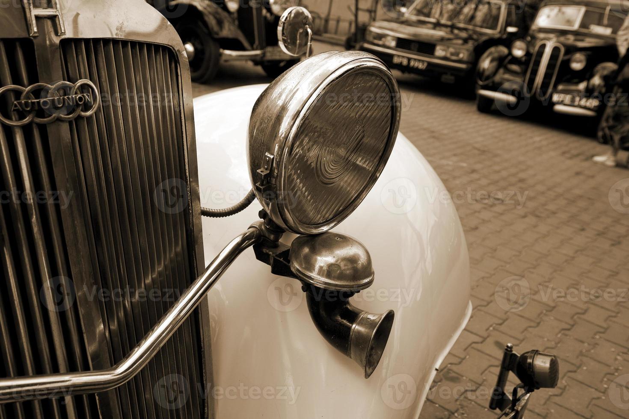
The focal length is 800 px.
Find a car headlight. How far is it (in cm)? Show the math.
Location: (322, 139)
Opposite edges: (279, 224), (365, 53)
Size in the image = √((365 − 279)² + (224 − 53)²) = 191 px
Real size ≈ 22.4 cm
Distance from the camera = focal length × real size ÷ size in the image = 800 × 22.4 ÷ 191 = 93.8 cm
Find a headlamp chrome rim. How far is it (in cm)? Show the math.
Location: (298, 116)
Opposite edges: (272, 218), (349, 52)
Size in the image = √((349 − 272)² + (218 − 52)²) = 183 px
Real size ≈ 20.9 cm
Distance from the camera = focal length × real size ÷ size in the image = 800 × 20.9 ÷ 183 = 91.4 cm
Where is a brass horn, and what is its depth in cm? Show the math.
Location: (334, 291)
Opposite edges: (314, 235), (374, 370)
Size in the image = √((374 − 314)² + (370 − 235)²) = 148 px
Real size ≈ 18.1 cm
Distance from the camera = focal length × real size ÷ size in the image = 800 × 18.1 ÷ 148 = 97.8 cm
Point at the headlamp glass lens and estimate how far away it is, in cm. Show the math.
Location: (338, 147)
Opposite edges: (301, 222), (375, 74)
Size in the image = √((375 − 301)² + (222 − 74)²) = 165 px
Real size ≈ 20.1 cm
Distance from the camera = focal length × real size ÷ size in the image = 800 × 20.1 ÷ 165 = 97.5 cm
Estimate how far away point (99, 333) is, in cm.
90.5
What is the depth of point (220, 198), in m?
1.158
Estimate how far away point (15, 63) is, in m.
0.781
